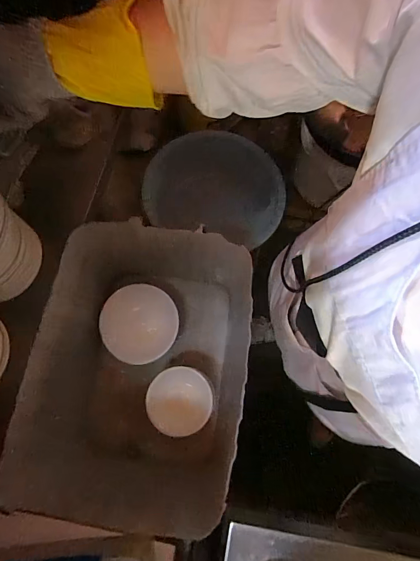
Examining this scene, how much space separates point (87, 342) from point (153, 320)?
16.8 centimetres

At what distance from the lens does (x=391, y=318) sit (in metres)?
0.220

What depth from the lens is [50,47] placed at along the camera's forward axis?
314mm

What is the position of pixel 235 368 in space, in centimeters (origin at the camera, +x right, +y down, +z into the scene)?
(6.7, 22.8, 84.9)

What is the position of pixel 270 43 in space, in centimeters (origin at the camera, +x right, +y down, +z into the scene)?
(4.5, -17.5, 24.2)

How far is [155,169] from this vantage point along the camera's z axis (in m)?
0.887

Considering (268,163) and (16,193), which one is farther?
(268,163)

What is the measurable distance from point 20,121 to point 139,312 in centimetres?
53.2

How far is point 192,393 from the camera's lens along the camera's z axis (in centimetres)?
78.9

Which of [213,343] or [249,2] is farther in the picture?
[213,343]

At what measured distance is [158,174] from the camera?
0.894 metres

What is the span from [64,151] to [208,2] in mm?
591

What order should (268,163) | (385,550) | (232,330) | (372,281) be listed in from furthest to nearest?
(268,163) > (232,330) > (385,550) > (372,281)

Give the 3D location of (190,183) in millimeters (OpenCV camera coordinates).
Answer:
(-55, -276, 930)

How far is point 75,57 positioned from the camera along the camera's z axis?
1.029ft

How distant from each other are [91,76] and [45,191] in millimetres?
521

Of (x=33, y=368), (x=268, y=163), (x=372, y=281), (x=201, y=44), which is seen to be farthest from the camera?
(x=268, y=163)

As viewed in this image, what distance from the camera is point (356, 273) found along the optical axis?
24.6 cm

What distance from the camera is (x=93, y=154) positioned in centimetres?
79.0

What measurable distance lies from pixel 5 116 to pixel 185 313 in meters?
0.653

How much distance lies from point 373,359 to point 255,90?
0.239m

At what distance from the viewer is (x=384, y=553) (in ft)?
1.355

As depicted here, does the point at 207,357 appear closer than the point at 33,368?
No
